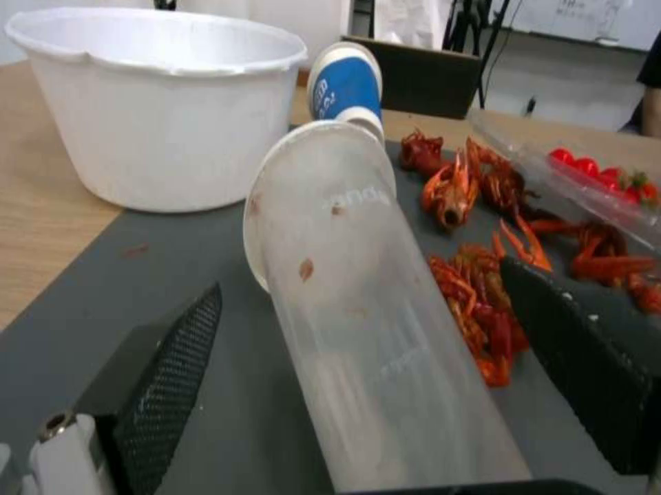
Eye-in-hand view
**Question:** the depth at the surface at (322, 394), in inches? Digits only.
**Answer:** 4.4

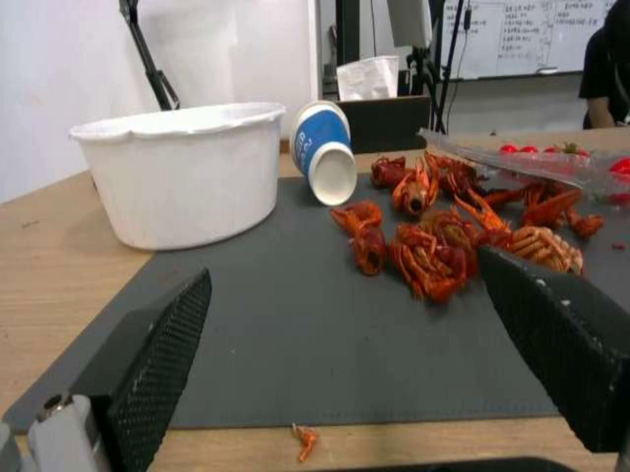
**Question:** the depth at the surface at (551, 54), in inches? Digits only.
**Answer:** 91.8

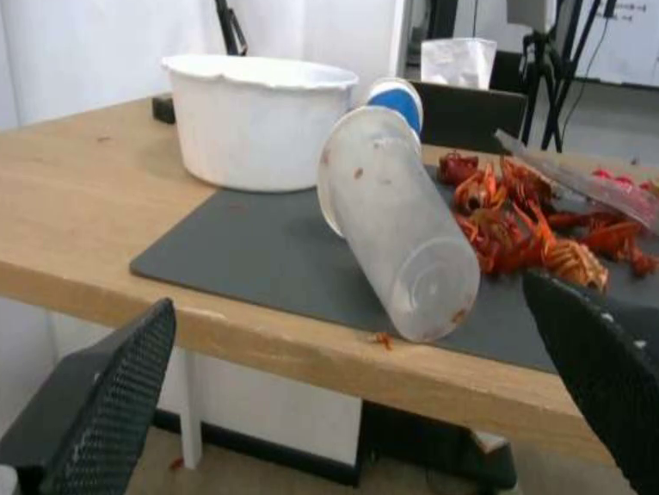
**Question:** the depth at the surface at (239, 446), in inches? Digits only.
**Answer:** 47.8

